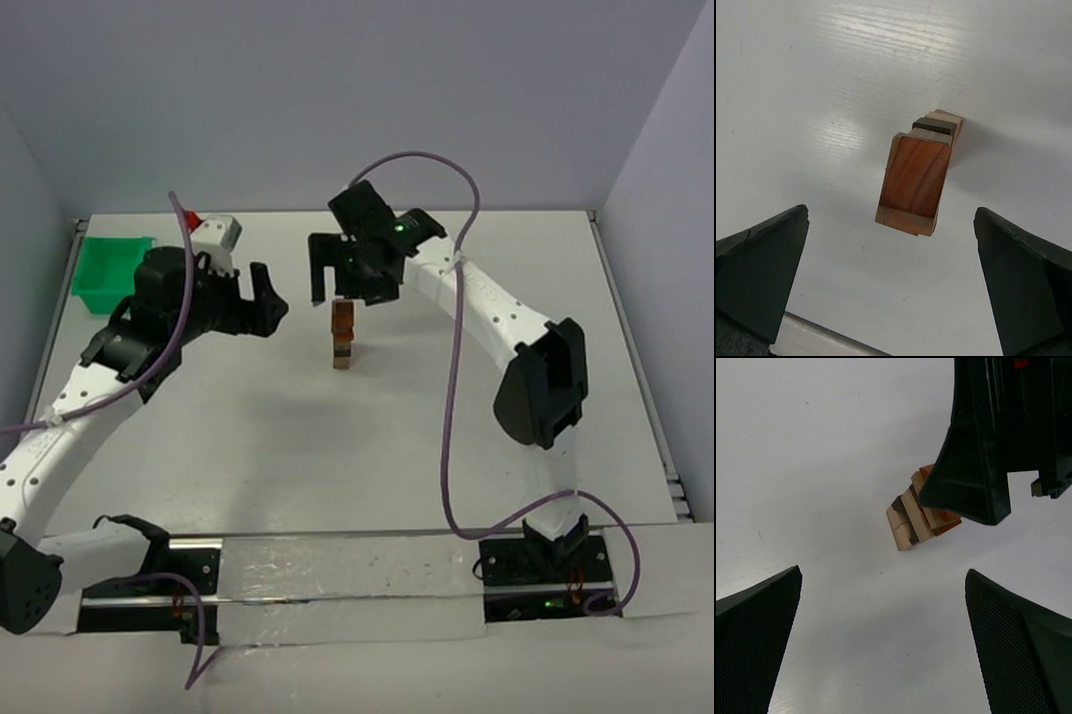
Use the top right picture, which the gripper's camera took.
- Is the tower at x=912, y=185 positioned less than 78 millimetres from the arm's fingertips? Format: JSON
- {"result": true}
